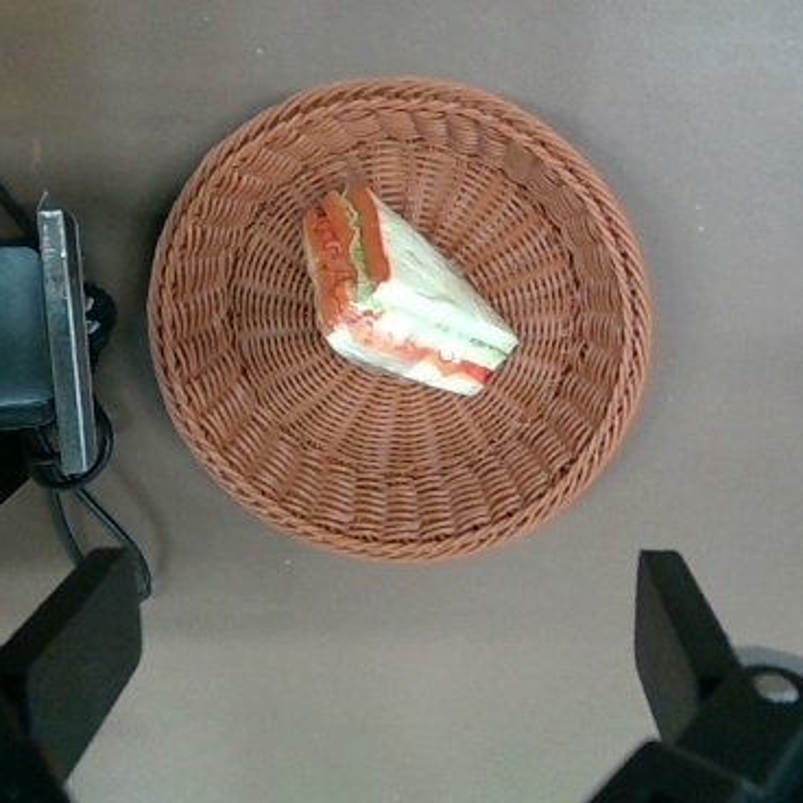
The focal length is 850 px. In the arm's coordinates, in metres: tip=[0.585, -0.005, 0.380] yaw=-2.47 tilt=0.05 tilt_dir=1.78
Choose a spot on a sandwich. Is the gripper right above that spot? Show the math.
Sandwich: at (402, 300)
Spot straight below the gripper: (445, 263)
Gap right in the image ≈ -0.019 m
Gap up in the image ≈ -0.006 m
Image right, in the arm's axes = (cos(yaw), sin(yaw)) = (cos(-2.47), sin(-2.47)) = (-0.783, -0.622)
Image up, in the arm's axes = (-sin(yaw), cos(yaw)) = (0.622, -0.783)
Move = gap right * image right + gap up * image up = -0.019 * (-0.783, -0.622) + (-0.006) * (0.622, -0.783) = (0.011, 0.017) m
Target = tip + move = (0.585, -0.005) + (0.011, 0.017) = (0.596, 0.012) m
Distance to move = sqrt(0.011^2 + 0.017^2) = 0.02025 m
Lined up (within 0.02 m)? 0.02025 >= 0.02, so no
